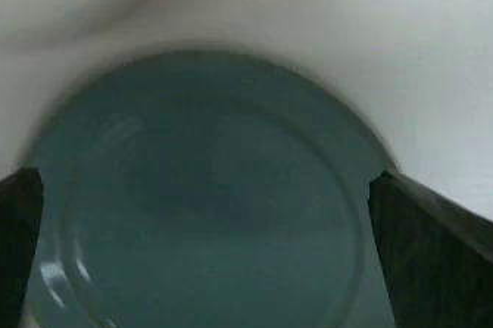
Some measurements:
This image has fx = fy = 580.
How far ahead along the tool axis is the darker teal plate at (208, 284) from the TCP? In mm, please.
50 mm

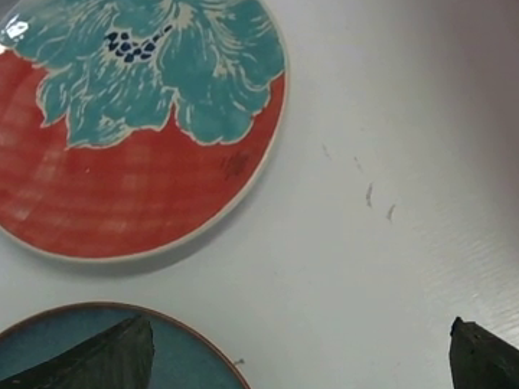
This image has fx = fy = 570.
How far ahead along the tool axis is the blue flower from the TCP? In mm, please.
278 mm

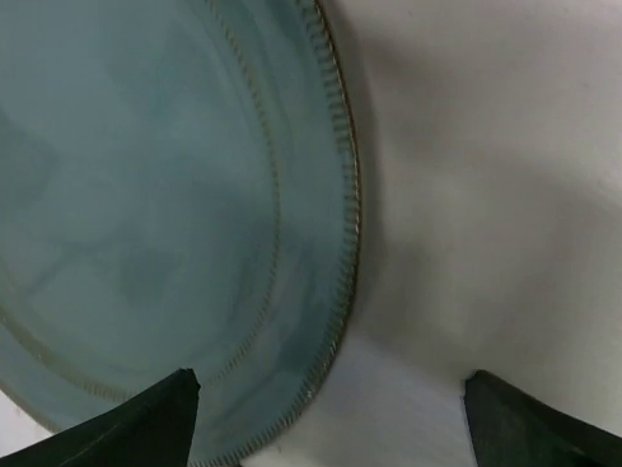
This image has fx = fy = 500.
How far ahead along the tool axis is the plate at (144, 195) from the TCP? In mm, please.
62 mm

